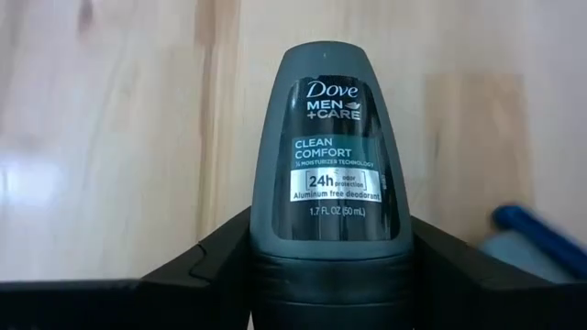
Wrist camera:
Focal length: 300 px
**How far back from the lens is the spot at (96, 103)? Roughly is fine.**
15 centimetres

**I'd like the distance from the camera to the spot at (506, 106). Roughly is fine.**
13 centimetres

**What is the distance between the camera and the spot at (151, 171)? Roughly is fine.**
14 centimetres

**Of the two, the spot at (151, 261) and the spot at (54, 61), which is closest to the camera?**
The spot at (151, 261)

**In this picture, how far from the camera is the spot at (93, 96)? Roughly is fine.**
15 centimetres

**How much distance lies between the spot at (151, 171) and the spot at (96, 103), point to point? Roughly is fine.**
5 centimetres

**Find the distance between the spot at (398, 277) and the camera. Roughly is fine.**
8 centimetres

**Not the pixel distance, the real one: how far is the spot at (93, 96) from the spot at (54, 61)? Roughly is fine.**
3 centimetres

